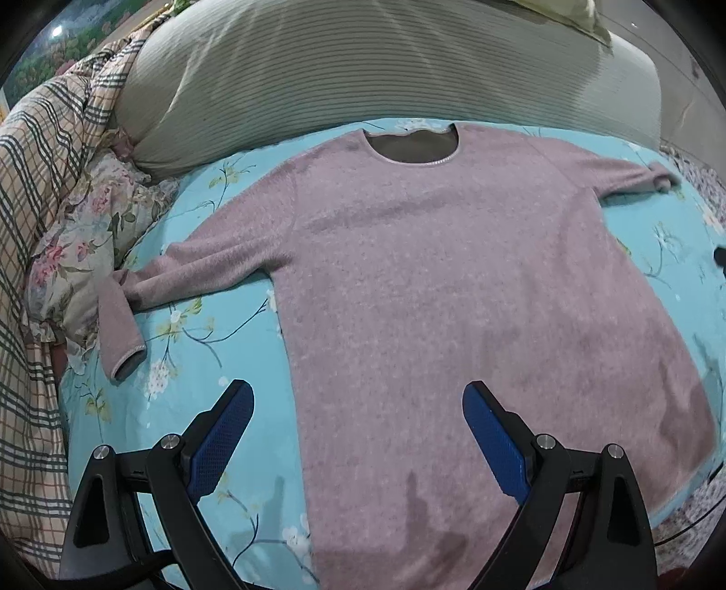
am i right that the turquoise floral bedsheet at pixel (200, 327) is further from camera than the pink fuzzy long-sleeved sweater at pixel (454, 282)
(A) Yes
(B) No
A
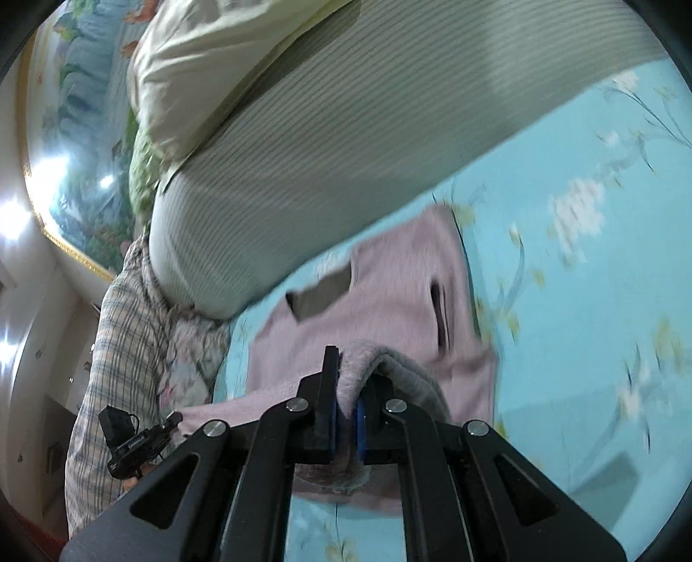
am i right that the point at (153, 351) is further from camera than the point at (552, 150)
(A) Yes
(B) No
A
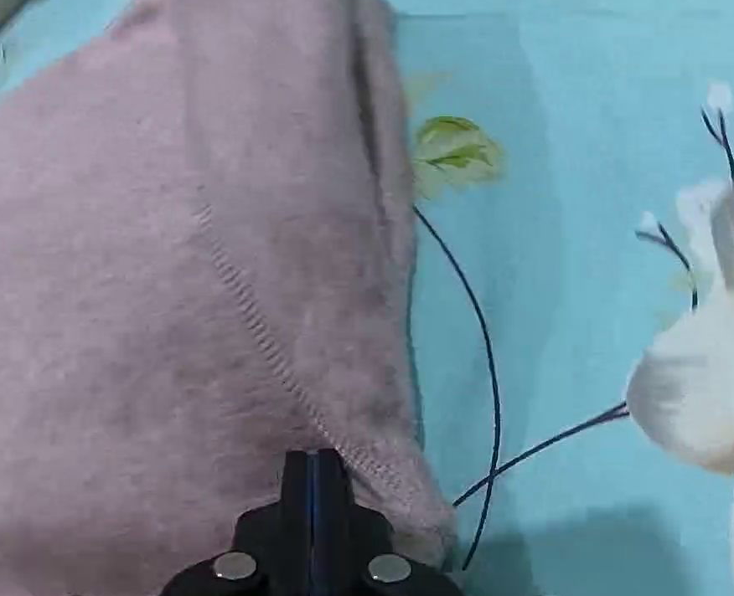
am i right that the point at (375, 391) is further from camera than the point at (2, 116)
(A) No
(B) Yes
A
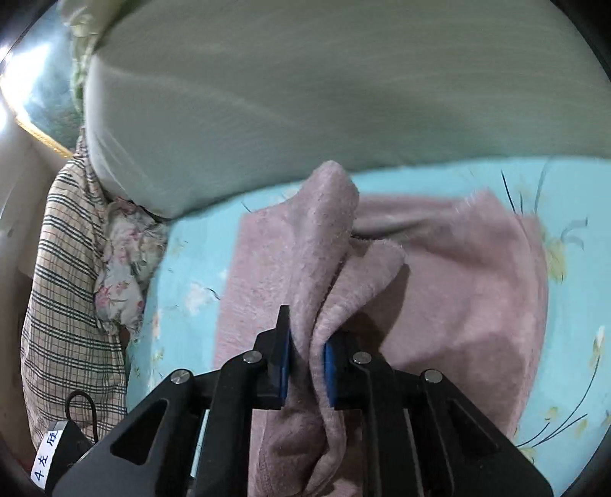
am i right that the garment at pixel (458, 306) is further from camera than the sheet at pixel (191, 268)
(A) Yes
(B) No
B
